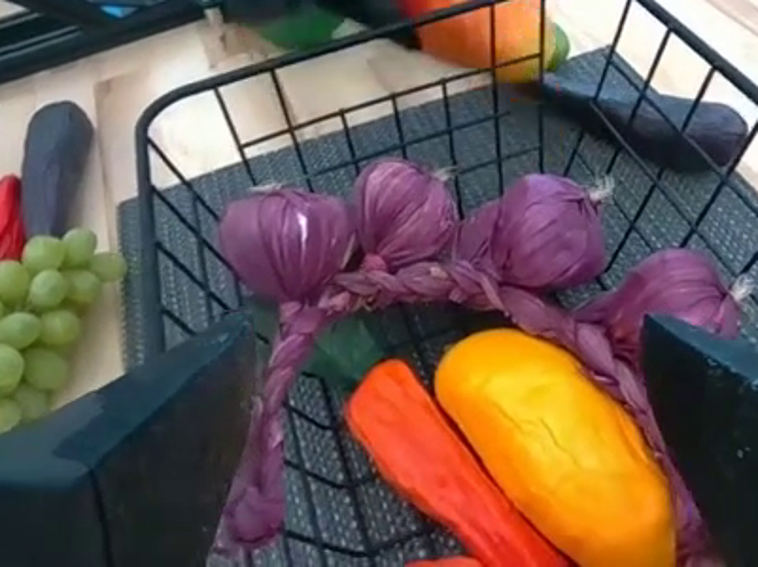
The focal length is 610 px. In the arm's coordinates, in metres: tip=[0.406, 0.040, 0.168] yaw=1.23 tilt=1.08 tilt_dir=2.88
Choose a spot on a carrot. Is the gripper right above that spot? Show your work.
Carrot: at (433, 452)
Spot straight below the gripper: (489, 546)
Gap right in the image ~ -0.018 m
Gap up in the image ~ 0.034 m
Image right, in the arm's axes = (cos(yaw), sin(yaw)) = (cos(1.23), sin(1.23)) = (0.334, 0.942)
Image up, in the arm's axes = (-sin(yaw), cos(yaw)) = (-0.942, 0.334)
Move = gap right * image right + gap up * image up = -0.018 * (0.334, 0.942) + 0.034 * (-0.942, 0.334) = (-0.038, -0.006) m
New position = tip + move = (0.406, 0.040) + (-0.038, -0.006) = (0.368, 0.034) m
Distance to move = sqrt((-0.038)**2 + (-0.006)**2) = 0.038 m
Lined up (within 0.02 m)? 0.038 >= 0.02, so no
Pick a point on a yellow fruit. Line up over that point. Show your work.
Yellow fruit: at (558, 426)
Spot straight below the gripper: (489, 546)
Gap right in the image ~ 0.028 m
Gap up in the image ~ 0.031 m
Image right, in the arm's axes = (cos(yaw), sin(yaw)) = (cos(1.23), sin(1.23)) = (0.334, 0.942)
Image up, in the arm's axes = (-sin(yaw), cos(yaw)) = (-0.942, 0.334)
Move = gap right * image right + gap up * image up = 0.028 * (0.334, 0.942) + 0.031 * (-0.942, 0.334) = (-0.020, 0.037) m
New position = tip + move = (0.406, 0.040) + (-0.020, 0.037) = (0.386, 0.077) m
Distance to move = sqrt((-0.020)**2 + 0.037**2) = 0.042 m
Lined up before the move (within 0.02 m)? 0.042 >= 0.02, so no
